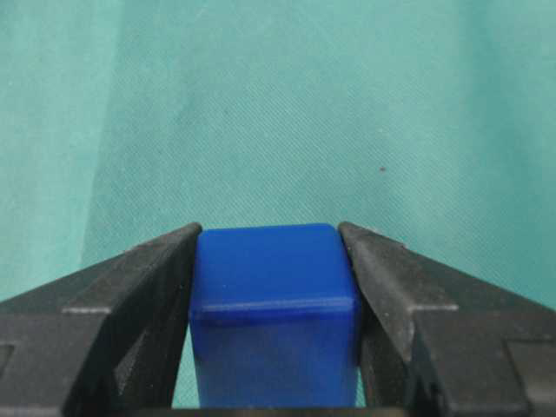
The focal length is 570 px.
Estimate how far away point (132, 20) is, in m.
0.258
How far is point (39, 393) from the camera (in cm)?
7.8
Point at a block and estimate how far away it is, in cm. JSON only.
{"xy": [273, 301], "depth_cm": 11.8}
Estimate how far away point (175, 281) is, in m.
0.126
